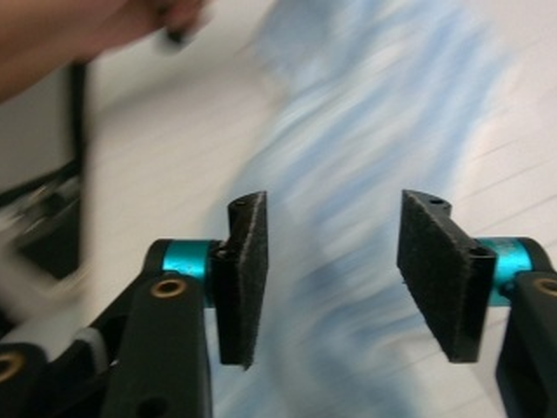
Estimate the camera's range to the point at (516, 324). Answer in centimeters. About 6.7 cm.
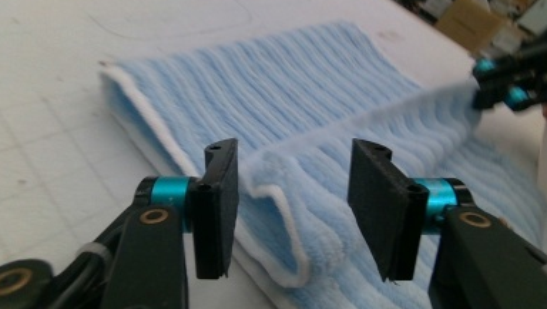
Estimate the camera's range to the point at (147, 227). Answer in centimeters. About 6.4 cm.
